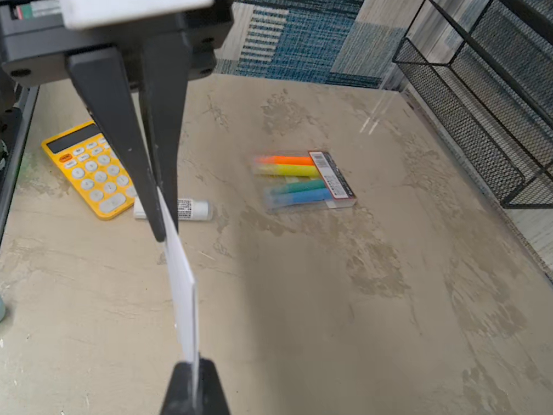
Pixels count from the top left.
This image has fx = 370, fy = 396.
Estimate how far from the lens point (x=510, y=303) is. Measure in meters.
approximately 0.562 m
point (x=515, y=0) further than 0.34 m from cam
yep
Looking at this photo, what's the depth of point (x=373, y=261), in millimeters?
approximately 521 mm
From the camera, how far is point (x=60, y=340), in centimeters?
approximately 32.0 cm
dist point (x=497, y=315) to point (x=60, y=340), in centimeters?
approximately 51.3 cm
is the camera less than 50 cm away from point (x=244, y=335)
yep
